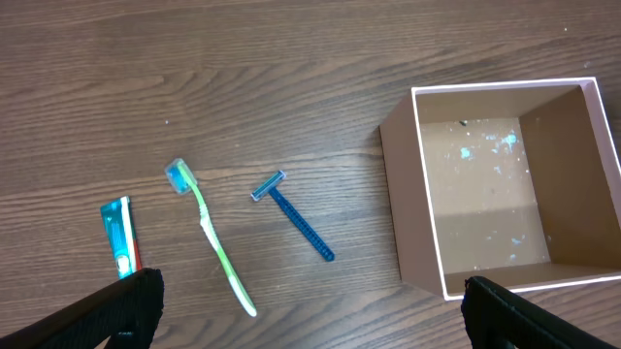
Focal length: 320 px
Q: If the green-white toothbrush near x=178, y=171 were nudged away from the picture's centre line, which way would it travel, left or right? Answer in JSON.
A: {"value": "left"}
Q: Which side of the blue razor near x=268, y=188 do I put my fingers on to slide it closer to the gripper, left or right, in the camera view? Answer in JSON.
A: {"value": "left"}
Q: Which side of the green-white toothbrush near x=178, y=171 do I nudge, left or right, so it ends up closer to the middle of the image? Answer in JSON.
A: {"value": "left"}
